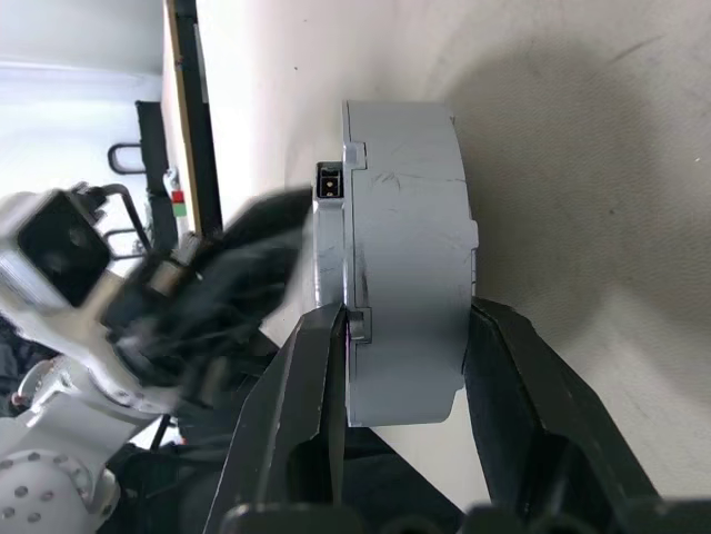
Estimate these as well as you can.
Does point 349,187 lie farther from the camera than point 27,283? Reply YES or NO. NO
Does the lid located at 332,223 lie farther from the camera than point 420,81? Reply YES or NO. NO
Does point 429,83 lie farther from the camera than point 667,347? Reply YES or NO. YES
Point 647,127 — depth? Around 8.7cm
